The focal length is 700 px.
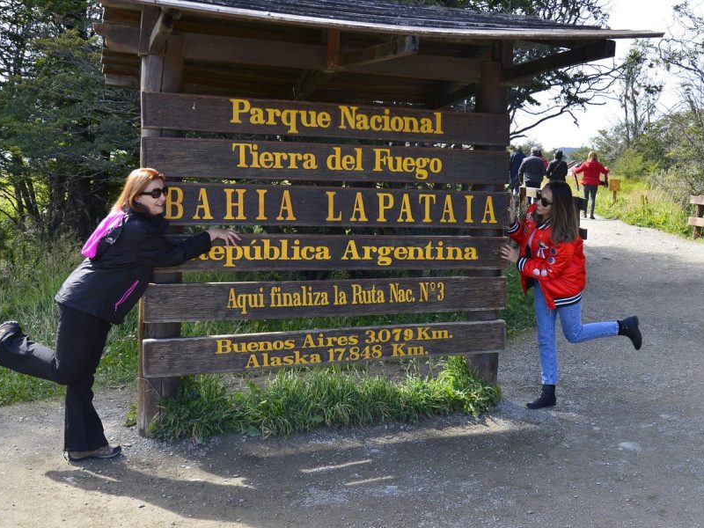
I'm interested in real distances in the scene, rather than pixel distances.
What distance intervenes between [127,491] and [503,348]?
293 centimetres

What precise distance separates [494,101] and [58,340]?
140 inches

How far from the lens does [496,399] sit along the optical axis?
5.54 metres

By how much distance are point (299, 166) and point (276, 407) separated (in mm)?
1743

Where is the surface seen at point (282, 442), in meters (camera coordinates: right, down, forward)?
(-0.49, 1.25, 4.92)

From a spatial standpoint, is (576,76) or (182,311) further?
(576,76)

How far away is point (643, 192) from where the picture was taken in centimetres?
2026

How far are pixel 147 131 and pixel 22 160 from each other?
21.1 ft

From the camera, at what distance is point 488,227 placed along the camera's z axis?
17.7 feet

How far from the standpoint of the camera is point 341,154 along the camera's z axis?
4.97 metres

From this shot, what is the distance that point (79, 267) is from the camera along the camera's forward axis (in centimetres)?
447

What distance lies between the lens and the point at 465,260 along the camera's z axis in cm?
538

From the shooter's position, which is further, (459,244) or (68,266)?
(68,266)

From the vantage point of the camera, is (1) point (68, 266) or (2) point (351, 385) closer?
(2) point (351, 385)

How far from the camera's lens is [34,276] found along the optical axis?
8.64 meters

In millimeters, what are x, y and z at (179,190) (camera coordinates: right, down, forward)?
(-1138, -484, 4606)

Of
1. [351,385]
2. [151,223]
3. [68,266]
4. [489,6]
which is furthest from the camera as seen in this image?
[489,6]

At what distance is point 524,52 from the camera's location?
35.5 feet

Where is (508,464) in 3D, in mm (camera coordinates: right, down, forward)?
(1019, 1306, 4547)

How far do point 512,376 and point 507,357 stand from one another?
656 mm

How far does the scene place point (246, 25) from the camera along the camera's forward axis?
5.07 m

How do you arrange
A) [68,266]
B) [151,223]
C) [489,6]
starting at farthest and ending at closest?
1. [489,6]
2. [68,266]
3. [151,223]

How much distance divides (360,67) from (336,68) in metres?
0.22
